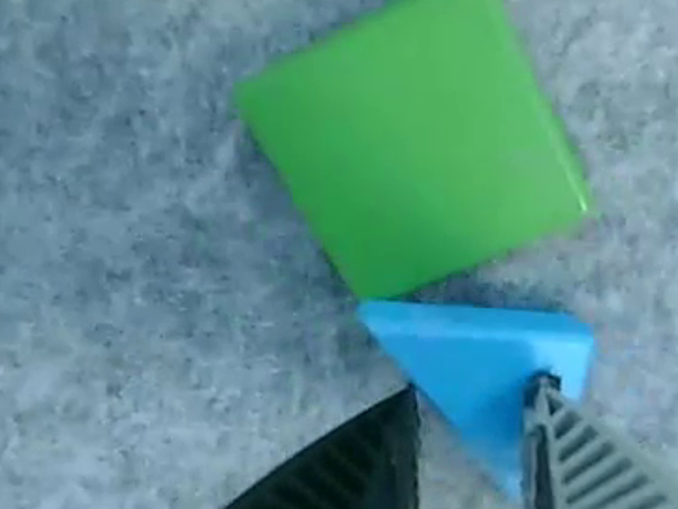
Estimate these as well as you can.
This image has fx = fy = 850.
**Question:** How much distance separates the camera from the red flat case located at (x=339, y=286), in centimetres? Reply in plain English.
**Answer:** The camera can't see the red flat case from here.

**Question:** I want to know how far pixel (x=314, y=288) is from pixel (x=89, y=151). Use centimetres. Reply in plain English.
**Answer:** 3.7 centimeters or so.

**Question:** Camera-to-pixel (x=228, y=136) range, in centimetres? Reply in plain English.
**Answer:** Its depth is about 12.3 centimeters.

